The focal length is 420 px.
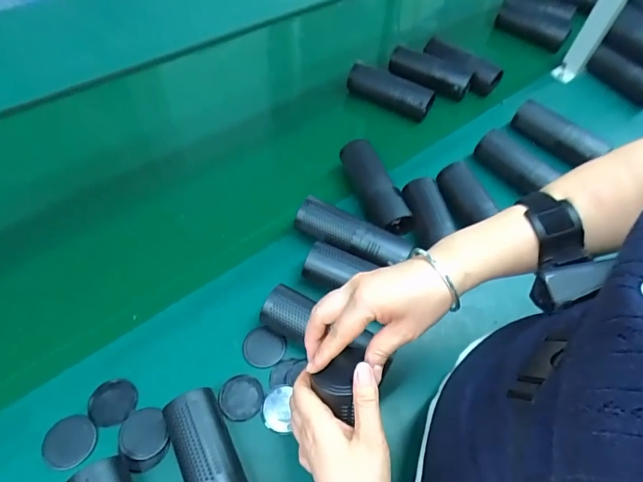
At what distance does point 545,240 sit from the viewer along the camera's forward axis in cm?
33.2

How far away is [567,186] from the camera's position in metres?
0.346

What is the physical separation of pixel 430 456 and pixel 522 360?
4.85 inches

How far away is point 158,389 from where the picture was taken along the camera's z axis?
48.8 cm

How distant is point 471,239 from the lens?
353mm

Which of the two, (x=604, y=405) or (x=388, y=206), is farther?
(x=388, y=206)

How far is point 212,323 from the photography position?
20.90 inches

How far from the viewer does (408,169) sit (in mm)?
729

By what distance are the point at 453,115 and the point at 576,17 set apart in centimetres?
51.7

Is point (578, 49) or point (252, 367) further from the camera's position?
point (578, 49)

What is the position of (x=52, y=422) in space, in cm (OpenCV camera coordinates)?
(-30.0, 20.3, 46.5)

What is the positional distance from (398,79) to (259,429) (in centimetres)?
65.2

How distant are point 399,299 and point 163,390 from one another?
0.326 meters

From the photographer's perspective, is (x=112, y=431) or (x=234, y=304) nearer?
(x=112, y=431)

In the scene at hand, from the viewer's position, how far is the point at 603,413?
0.151 meters

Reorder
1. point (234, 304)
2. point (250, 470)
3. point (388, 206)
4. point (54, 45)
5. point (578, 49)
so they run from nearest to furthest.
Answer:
point (250, 470)
point (234, 304)
point (388, 206)
point (578, 49)
point (54, 45)

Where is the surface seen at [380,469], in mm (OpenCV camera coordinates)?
(42, 162, 296)

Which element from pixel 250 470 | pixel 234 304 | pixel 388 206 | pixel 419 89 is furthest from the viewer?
pixel 419 89

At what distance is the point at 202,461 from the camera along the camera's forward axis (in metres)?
0.401

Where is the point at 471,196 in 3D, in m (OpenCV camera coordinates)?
(0.225, -0.067, 0.625)

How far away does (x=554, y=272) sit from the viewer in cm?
32.4

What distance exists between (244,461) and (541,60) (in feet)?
3.364
